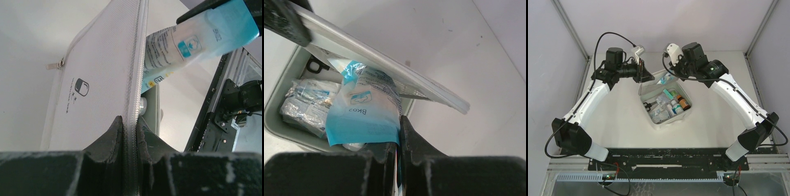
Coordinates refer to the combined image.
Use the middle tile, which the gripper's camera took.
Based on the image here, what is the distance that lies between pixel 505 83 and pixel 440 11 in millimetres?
296

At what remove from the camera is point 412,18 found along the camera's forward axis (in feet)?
1.544

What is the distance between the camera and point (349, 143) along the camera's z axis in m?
0.086

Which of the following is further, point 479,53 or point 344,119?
point 479,53

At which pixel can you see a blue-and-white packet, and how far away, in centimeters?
[362, 116], 10.0 centimeters

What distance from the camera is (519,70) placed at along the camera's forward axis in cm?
53.1

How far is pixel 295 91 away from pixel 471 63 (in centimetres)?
45.7

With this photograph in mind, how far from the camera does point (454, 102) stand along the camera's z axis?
0.156 metres

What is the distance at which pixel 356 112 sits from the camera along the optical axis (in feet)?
0.335

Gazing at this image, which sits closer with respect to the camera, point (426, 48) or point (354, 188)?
point (354, 188)

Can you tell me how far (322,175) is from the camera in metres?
0.032

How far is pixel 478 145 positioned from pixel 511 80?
0.756 ft

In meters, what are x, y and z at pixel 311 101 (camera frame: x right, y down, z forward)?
(-0.174, 0.007, 0.370)

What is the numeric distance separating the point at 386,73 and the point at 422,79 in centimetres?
3.3

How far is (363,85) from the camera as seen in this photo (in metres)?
0.131

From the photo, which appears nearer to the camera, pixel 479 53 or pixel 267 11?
pixel 267 11

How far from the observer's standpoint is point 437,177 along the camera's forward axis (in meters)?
0.031

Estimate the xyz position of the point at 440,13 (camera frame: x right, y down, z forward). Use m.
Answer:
(0.127, -0.238, 0.488)
